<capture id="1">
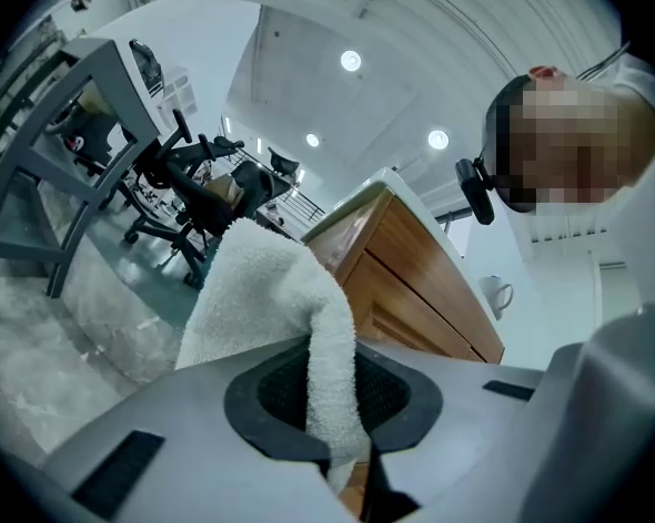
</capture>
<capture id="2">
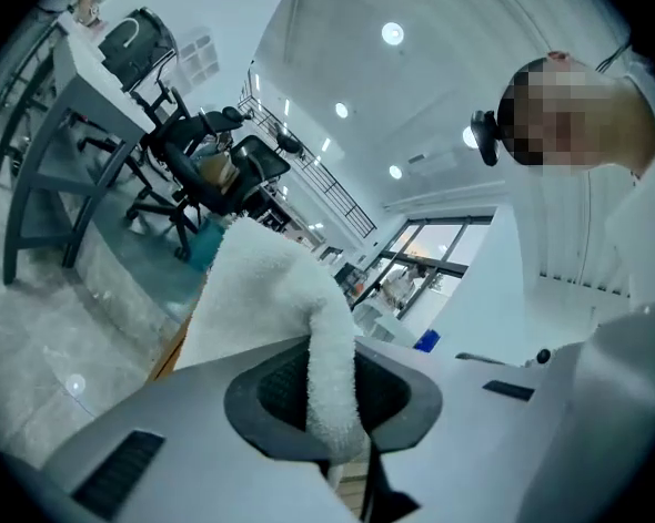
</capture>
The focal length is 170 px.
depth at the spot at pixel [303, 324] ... 0.3 feet
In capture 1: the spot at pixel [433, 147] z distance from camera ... 11.5 feet
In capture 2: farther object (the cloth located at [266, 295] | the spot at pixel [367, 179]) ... the spot at pixel [367, 179]
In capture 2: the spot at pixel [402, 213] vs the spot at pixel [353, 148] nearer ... the spot at pixel [353, 148]
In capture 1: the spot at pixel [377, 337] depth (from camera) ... 0.5 feet
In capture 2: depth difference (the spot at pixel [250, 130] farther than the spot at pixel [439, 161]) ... 4.3 feet
